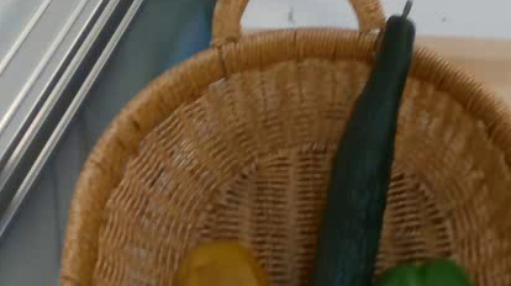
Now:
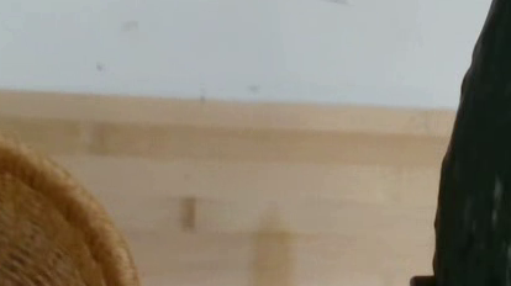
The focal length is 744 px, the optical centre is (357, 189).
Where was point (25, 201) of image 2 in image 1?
[429, 102]
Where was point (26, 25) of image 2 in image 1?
out of view
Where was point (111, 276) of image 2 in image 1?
out of view
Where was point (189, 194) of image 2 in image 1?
out of view
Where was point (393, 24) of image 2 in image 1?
out of view
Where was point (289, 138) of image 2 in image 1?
out of view
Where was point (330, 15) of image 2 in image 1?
out of view
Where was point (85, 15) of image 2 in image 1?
out of view
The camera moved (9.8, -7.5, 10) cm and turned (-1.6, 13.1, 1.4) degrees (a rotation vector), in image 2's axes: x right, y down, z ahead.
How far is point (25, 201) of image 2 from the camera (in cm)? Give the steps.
Match in image 1: (429, 102)
Lens distortion: small
Corrected for the turn = (429, 102) rotated by (1.6, -13.1, -1.4) degrees = (256, 81)
Disparity in x = 256 - 25 = 231 px
Pixels from centre = 256 - 357 = -101 px
Depth = (focal length · move right - pixels from centre · move ahead) / disparity = (744 · 9.8 - (-101) · 10) / 231 = (7291.2 - (-1010)) / 231 = 8301.2 / 231 = 35.9 cm
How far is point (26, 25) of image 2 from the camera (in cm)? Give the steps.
Match in image 1: out of view, so can't triangulate
Depth by eye ≈ 49.9 cm
